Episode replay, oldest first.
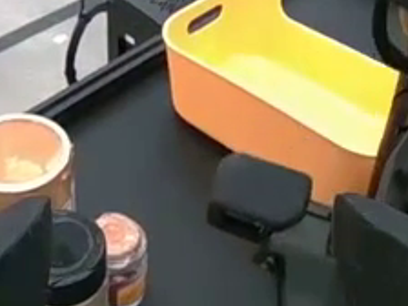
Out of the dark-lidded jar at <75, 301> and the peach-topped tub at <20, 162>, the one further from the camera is the peach-topped tub.
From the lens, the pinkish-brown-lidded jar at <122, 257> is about 33.1 cm away.
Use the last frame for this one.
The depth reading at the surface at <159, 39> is 54.5 cm.
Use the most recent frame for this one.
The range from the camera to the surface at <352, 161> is 38.5 cm.
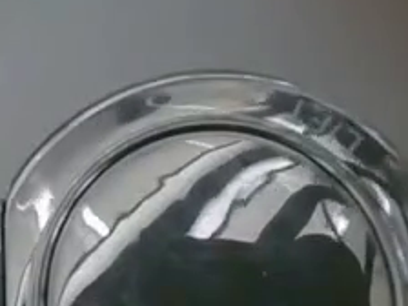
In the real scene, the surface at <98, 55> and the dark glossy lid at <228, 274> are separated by 13.8 cm, point to point.
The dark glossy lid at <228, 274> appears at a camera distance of 6.7 cm.
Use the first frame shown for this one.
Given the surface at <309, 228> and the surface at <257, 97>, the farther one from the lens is the surface at <257, 97>.
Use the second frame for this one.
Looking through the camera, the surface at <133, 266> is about 6.7 cm away.
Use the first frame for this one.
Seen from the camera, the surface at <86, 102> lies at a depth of 48.8 cm.
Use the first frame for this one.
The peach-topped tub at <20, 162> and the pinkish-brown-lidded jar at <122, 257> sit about 7.8 cm from each other.
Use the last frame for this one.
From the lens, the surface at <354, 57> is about 18.8 cm away.
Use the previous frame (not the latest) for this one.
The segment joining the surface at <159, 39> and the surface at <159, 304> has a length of 26.4 cm.
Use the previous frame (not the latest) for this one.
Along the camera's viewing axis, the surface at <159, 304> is 37.3 cm out.
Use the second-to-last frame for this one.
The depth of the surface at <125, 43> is 119.3 cm.
